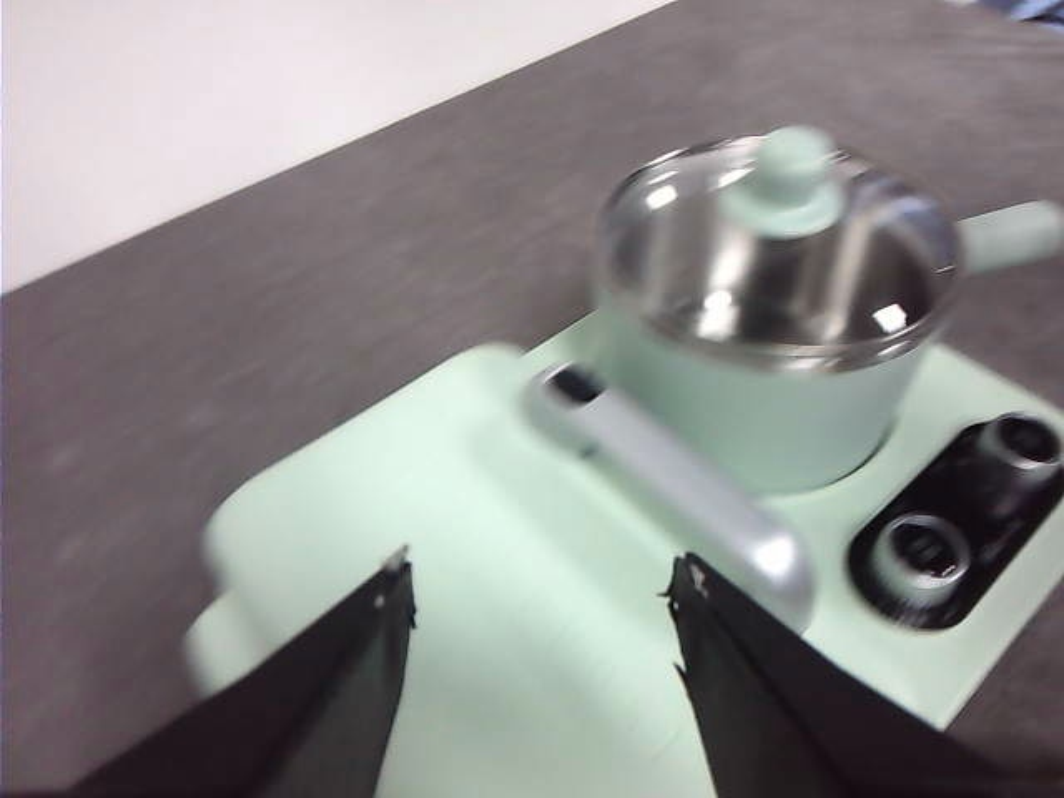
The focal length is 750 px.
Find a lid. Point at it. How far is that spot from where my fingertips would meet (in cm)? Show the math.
Where the fingertips would meet: at (543, 552), depth ≈ 13.3 cm
Lid: at (770, 250), depth ≈ 32.5 cm
Ahead = object depth - fingertip depth = 32.5 - 13.3 = 19.2 cm
Right of the fingertips ≈ 9.7 cm
Down from the fingertips ≈ -9.1 cm
Straight-line distance = sqrt(ahead^2 + right^2 + down^2) = sqrt(19.2^2 + 9.7^2 + (-9.1)^2) = 23.4 cm
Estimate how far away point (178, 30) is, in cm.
55.8
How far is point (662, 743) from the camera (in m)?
0.25
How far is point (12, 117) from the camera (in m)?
0.52
